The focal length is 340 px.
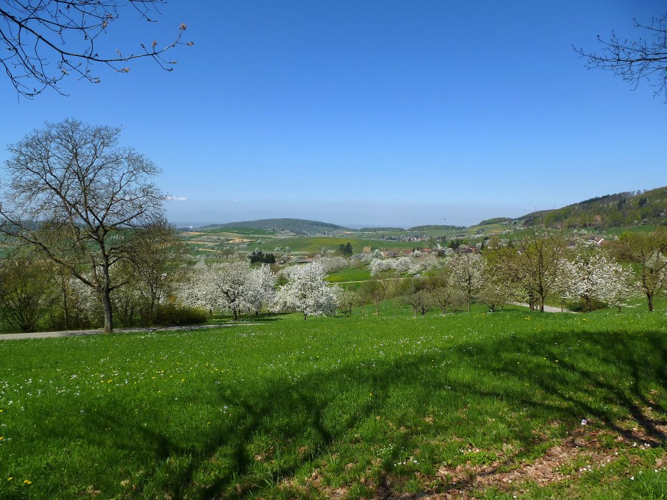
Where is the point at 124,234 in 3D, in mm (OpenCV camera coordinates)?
(-13451, -1025, 21688)

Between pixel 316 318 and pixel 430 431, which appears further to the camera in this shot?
pixel 316 318

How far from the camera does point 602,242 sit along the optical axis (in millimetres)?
54344

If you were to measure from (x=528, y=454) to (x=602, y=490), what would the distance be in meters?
1.16

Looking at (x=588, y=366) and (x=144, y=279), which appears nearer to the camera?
(x=588, y=366)

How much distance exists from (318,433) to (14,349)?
17.8m

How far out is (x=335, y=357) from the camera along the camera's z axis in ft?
33.0

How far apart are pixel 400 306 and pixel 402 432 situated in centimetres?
6228

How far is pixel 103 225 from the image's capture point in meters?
21.1

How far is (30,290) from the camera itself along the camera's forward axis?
1175 inches

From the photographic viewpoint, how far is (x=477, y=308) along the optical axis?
56.6m

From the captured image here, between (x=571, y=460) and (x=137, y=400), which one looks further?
(x=137, y=400)

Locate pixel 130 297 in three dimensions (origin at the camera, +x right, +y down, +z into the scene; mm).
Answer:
(-19981, 4650, 33250)

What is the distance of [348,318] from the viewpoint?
79.0 ft

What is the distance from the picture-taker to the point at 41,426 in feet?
18.0

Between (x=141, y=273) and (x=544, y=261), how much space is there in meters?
29.9

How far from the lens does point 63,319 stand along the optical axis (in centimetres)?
3122

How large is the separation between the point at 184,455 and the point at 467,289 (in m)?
48.0

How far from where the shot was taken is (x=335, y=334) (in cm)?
1477

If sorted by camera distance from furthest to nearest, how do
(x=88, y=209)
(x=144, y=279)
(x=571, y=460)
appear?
1. (x=144, y=279)
2. (x=88, y=209)
3. (x=571, y=460)

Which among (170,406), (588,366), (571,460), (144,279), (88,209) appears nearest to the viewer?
(571,460)

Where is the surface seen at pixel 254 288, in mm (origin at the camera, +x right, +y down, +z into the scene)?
(-12020, 5886, 51281)

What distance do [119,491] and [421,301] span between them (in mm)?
52452
